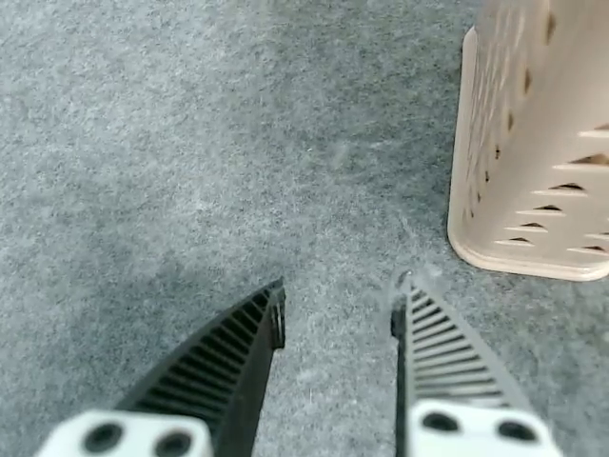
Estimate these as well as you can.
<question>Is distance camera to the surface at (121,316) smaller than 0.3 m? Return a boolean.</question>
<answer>True</answer>
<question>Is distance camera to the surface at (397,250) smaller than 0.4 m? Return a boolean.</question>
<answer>True</answer>
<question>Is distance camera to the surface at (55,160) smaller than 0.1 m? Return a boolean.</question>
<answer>False</answer>
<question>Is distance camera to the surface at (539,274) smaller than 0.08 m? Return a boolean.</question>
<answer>False</answer>
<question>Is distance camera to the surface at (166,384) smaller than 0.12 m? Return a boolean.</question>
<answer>True</answer>
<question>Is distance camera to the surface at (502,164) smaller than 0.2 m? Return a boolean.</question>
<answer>True</answer>
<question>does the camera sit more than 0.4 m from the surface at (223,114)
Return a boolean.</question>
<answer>False</answer>
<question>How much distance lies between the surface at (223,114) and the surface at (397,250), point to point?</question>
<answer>Estimated: 0.13 m.</answer>
